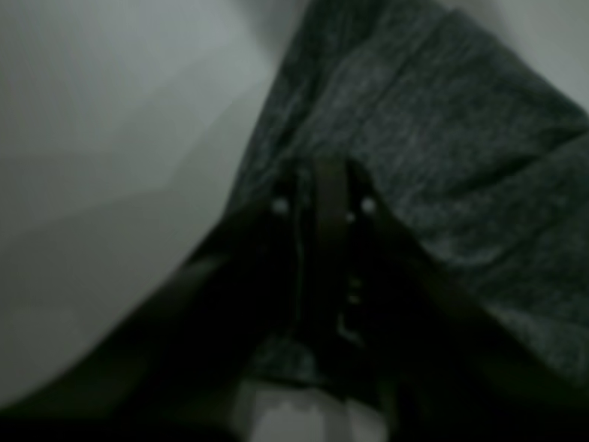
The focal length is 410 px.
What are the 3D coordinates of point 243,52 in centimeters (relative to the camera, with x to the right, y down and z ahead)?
(-1.8, -5.9, 14.1)

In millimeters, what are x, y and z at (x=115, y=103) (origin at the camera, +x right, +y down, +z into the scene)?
(-56, -37, 130)

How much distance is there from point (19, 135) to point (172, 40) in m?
0.055

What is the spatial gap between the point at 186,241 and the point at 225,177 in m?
0.025

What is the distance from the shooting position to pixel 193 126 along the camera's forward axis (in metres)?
0.136

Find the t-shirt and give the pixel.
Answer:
(499, 198)

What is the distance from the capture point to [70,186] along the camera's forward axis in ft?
0.414

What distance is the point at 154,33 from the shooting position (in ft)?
0.442

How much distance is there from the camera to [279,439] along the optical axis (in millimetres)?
138

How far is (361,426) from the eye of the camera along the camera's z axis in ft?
0.469

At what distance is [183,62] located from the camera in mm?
136

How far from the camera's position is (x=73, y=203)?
0.413 feet

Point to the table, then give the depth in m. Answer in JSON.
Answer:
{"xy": [49, 123], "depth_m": 0.126}

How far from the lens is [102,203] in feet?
0.420

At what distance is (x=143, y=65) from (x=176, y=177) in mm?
38
